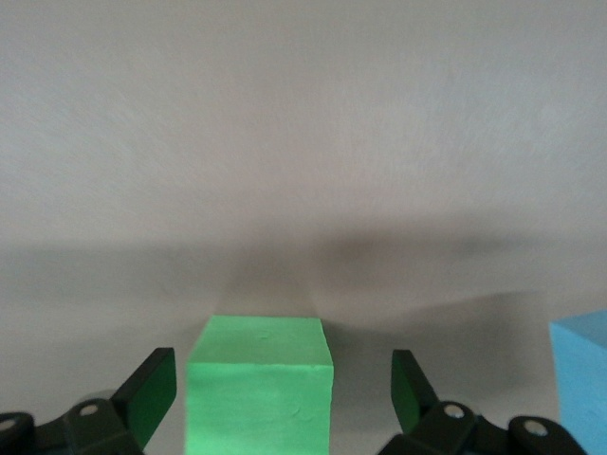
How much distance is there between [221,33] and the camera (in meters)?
0.186

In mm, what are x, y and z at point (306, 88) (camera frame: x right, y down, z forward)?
(0, -74, 191)

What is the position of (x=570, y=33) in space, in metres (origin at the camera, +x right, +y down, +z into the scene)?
(0.141, -0.106, 0.196)

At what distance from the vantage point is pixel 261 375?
0.141 m

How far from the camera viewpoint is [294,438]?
144 millimetres

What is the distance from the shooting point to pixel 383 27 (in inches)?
7.46

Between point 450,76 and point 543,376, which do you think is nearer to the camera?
point 450,76

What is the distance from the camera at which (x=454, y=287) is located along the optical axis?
0.206 m

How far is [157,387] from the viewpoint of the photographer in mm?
134

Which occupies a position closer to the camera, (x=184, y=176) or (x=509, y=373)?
(x=184, y=176)

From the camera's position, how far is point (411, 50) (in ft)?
0.628

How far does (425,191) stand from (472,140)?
37 mm

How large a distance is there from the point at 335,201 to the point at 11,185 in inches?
6.62

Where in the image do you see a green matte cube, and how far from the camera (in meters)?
(261, 389), 0.141 meters

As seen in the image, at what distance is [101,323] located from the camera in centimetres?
19.7

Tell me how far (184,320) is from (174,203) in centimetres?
6.4

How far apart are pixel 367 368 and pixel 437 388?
4.3cm
